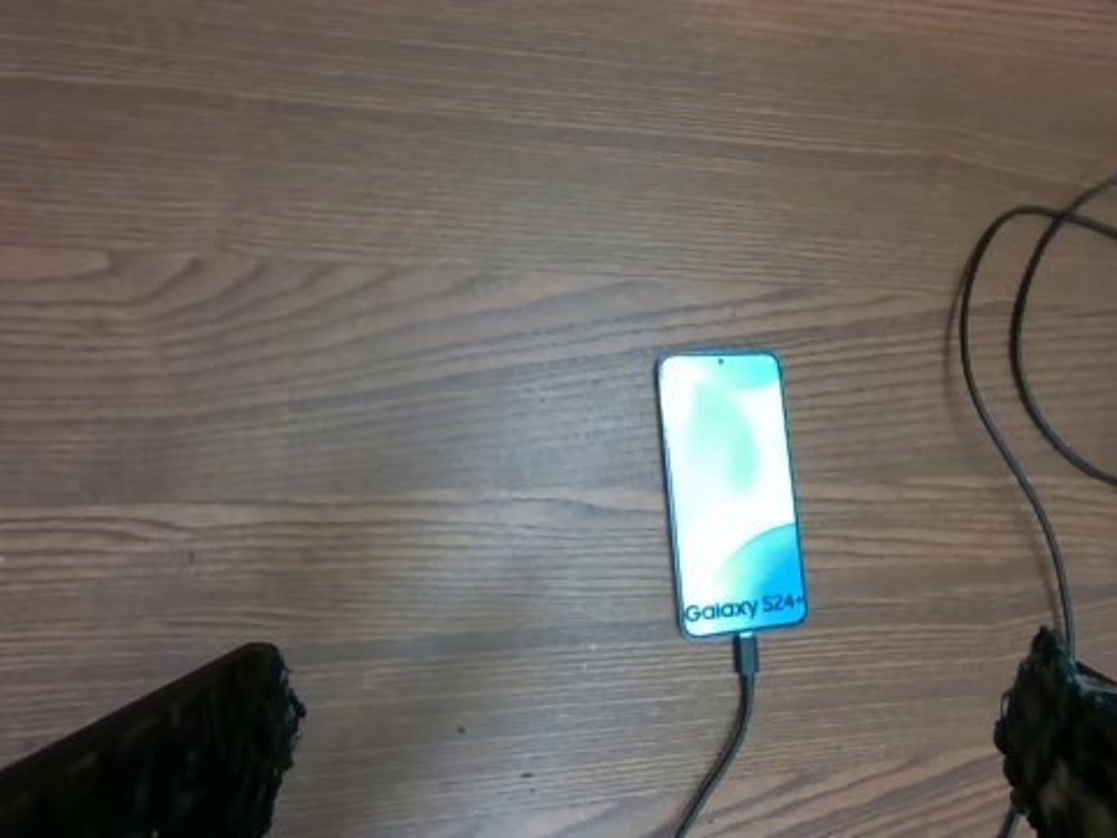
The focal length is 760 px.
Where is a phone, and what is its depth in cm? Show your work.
Pixel: (724, 434)
Endpoints: (719, 352), (744, 633)
Size in pixels = sqrt((744 - 719)^2 + (633 - 352)^2) = 282 px
True size: about 15.8 cm
Distance = focal length * true size / size in pixels = 760 * 15.8 / 282 = 42.6 cm
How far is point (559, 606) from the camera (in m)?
0.399
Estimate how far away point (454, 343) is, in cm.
40.5
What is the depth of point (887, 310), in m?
0.486
